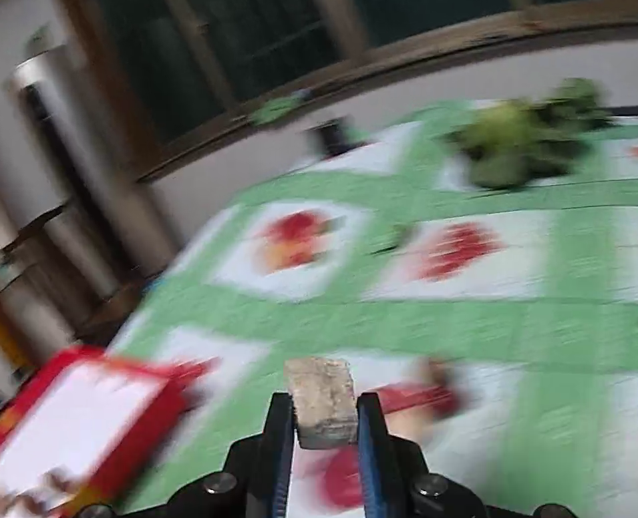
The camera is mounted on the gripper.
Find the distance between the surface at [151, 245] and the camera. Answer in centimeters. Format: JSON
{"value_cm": 192.3}
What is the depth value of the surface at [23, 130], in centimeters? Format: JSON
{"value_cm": 166.6}
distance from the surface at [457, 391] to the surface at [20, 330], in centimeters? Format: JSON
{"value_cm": 206.1}
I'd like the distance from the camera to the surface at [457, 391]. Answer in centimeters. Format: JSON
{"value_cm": 21.3}
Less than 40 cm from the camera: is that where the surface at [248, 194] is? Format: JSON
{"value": false}
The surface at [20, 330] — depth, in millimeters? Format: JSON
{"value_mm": 1582}
